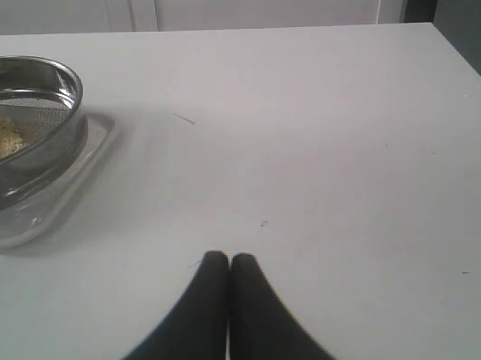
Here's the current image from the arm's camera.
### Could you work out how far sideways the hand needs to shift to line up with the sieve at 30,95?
Seen from the wrist camera, the sieve at 30,95 is offset from the fingertips by 21.3 cm to the left.

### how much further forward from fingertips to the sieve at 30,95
Counting only the direction the gripper points, the sieve at 30,95 is ahead of the jaw tips by 39.0 cm.

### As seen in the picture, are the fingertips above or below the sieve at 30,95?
The fingertips appear below the sieve at 30,95 in the picture.

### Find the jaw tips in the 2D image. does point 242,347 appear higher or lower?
In the 2D image, point 242,347 appears lower than the jaw tips.

